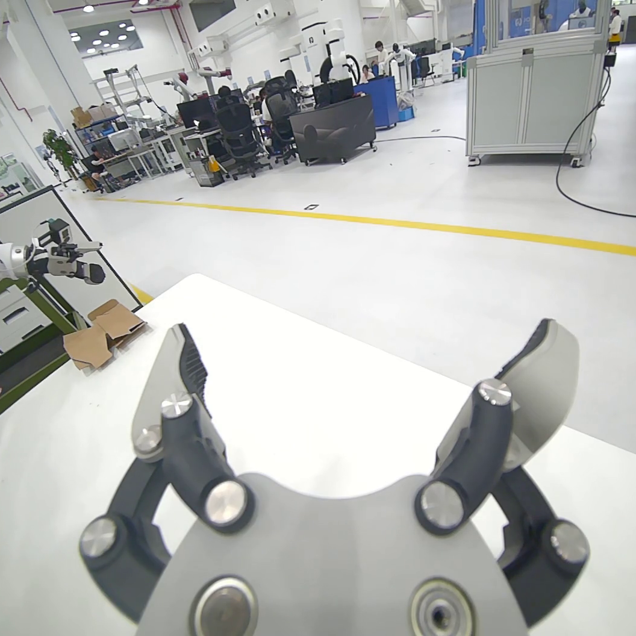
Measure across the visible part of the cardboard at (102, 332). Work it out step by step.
Actual size ≈ 14.3 cm
Edge pixels: (73, 360), (128, 309)
Size in pixels = √((128 - 73)² + (360 - 309)²) = 75 px
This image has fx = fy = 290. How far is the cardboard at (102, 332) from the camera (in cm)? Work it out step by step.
Depth = focal length × actual size / size in pixels = 290 × 14.3 / 75 = 55.3 cm
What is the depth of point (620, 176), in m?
2.14
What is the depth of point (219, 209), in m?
2.97
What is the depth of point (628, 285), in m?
1.25
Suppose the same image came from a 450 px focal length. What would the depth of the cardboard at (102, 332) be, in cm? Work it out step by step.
Depth = focal length × actual size / size in pixels = 450 × 14.3 / 75 = 85.8 cm
